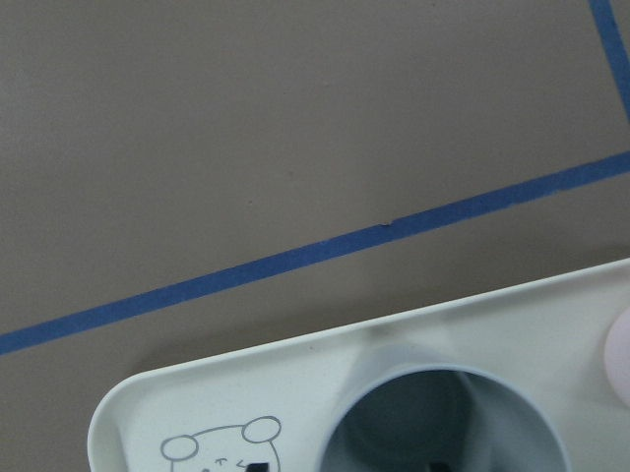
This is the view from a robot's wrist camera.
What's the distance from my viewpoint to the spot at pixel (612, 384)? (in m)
Maybe 0.216 meters.
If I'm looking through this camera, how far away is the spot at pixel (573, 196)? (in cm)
Roughly 22.3 centimeters from the viewpoint.
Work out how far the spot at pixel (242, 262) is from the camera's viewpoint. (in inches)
Roughly 9.0 inches.
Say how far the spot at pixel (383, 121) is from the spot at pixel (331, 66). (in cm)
Best guess: 3.9 centimeters.
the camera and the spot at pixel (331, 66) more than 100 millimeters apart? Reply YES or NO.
YES
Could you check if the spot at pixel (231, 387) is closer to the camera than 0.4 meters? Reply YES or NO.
YES
